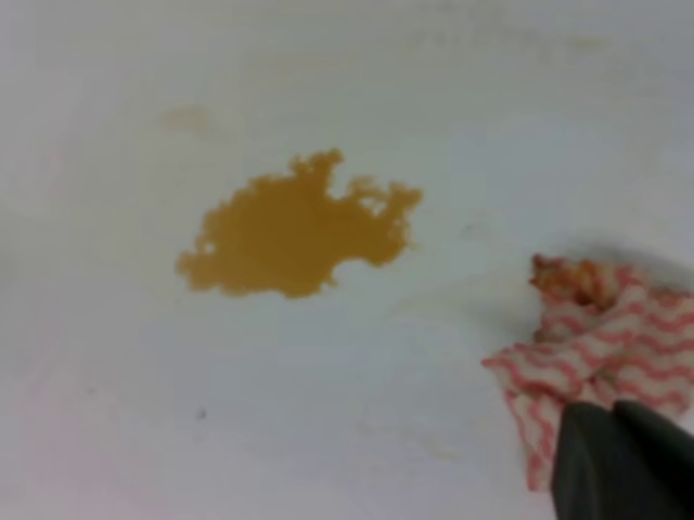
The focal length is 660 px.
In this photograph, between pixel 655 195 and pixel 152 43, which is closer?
pixel 655 195

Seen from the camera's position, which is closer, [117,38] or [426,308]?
[426,308]

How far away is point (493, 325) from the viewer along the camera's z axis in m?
0.364

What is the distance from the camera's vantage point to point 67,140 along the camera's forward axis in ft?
1.468

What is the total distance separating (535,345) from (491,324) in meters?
0.026

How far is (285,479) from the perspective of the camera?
0.364 metres

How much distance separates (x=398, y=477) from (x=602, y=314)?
0.137m

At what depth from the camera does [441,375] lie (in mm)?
363

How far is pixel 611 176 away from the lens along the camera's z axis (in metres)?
0.374

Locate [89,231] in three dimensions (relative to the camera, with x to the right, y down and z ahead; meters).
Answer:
(-0.158, -0.031, 0.427)

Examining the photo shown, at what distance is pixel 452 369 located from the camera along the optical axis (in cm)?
36.3

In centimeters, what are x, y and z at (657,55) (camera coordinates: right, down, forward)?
(18.8, -13.0, 38.7)

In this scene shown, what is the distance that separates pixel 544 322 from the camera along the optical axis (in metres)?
0.357

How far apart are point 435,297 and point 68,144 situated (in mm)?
266

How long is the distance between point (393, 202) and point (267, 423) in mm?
149

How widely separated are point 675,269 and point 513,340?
3.65 inches

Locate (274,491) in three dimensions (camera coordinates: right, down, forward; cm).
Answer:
(-3.3, 11.6, 36.3)

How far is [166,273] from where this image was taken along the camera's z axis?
0.410 m

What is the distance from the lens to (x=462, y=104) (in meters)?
0.402

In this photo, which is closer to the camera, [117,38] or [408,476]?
[408,476]

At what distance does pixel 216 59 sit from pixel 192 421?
0.776ft
